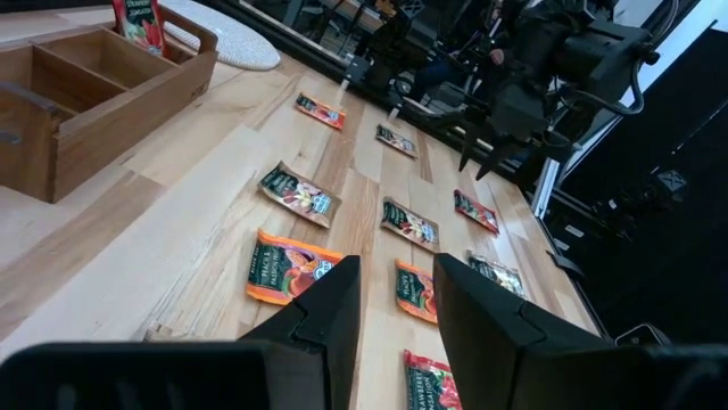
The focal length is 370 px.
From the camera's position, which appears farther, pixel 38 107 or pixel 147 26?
pixel 147 26

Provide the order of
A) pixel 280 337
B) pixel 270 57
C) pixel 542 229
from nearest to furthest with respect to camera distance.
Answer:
pixel 280 337, pixel 270 57, pixel 542 229

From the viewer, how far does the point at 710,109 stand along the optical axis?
2152mm

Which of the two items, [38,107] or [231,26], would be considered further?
[231,26]

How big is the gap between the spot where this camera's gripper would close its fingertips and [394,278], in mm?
232

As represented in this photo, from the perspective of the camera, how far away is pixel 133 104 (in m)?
0.26

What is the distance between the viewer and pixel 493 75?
468mm

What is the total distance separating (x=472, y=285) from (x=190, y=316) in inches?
7.45

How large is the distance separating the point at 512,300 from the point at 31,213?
0.27 meters

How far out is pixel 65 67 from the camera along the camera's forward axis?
26.5 cm

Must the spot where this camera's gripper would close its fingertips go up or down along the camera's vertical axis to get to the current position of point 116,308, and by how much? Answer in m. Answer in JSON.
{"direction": "down", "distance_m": 0.034}

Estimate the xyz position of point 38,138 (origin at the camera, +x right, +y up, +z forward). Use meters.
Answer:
(-0.186, 0.040, 0.207)

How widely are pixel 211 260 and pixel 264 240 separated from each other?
4.5 centimetres

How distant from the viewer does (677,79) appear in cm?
234.6

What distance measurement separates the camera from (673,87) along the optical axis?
2347 mm

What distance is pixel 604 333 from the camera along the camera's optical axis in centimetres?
46.1

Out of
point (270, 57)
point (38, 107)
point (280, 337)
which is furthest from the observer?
point (270, 57)

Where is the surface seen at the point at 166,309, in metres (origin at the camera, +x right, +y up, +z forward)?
(-0.115, -0.057, 0.210)

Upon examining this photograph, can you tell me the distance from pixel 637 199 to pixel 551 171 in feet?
0.72

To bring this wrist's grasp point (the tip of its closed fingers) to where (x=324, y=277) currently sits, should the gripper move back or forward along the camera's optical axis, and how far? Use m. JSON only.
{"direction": "back", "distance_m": 0.020}

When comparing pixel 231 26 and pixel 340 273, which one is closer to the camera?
pixel 340 273

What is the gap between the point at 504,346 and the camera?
0.206 ft

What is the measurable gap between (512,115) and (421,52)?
297 millimetres

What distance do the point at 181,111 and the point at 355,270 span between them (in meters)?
0.35

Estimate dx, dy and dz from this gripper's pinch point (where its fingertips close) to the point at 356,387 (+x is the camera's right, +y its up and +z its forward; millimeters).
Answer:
(-16, -94, 125)

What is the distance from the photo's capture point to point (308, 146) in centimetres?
44.8

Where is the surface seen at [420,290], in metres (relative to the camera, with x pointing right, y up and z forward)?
(0.049, -0.074, 0.335)
